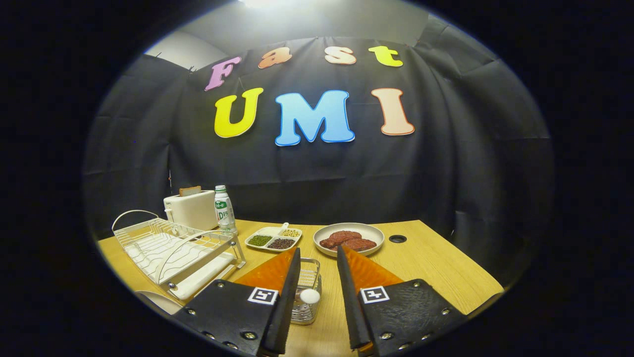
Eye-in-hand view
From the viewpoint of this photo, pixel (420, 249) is 325 millimeters away.
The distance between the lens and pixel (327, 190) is 662 millimeters.
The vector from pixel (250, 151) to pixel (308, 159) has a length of 276 millimeters.
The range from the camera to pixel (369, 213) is 651 millimeters.
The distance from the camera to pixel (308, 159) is 660 millimeters.
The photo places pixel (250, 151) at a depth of 674 millimeters.
